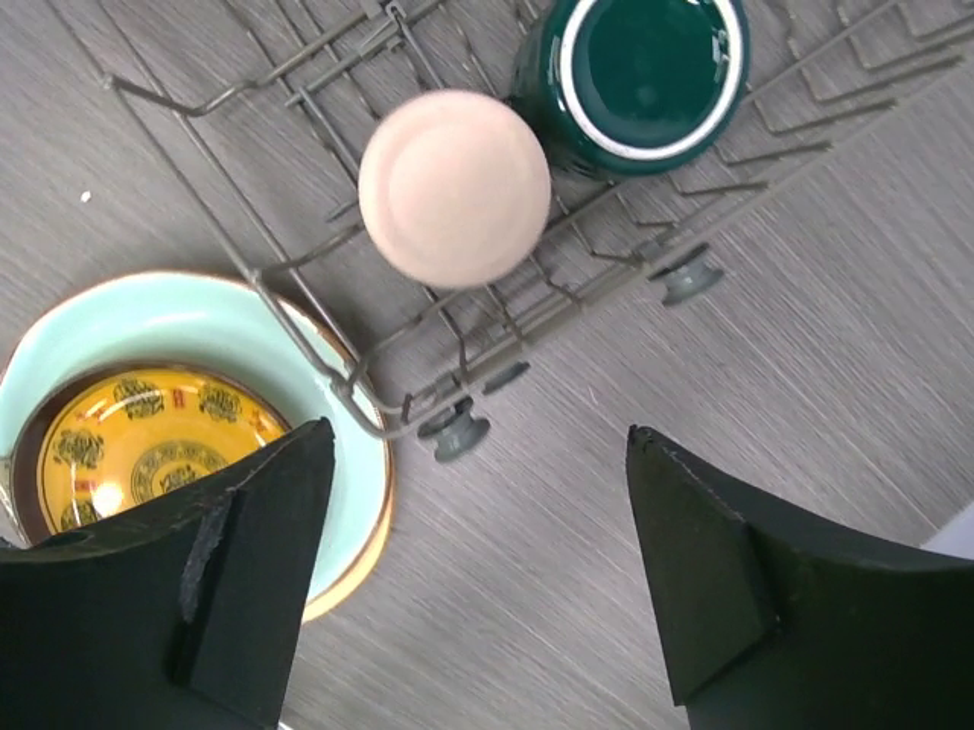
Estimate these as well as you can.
[request] In this image, would the mug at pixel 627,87 be right or left of the dish rack at pixel 837,64?
[reply] left
[request] Picture-wise, does getting the beige handleless cup to the dish rack at pixel 837,64 require moving it down or up?
[reply] up
[request] Considering only the image, should the small yellow plate at pixel 140,432 be slid left or right to align with the gripper?
[reply] right
[request] Down or up: in the picture, where is the small yellow plate at pixel 140,432 compared with the mug?
[reply] down
[request] Seen from the wrist camera, is moving the small yellow plate at pixel 140,432 toward the beige handleless cup a move to the right or to the left?
[reply] right
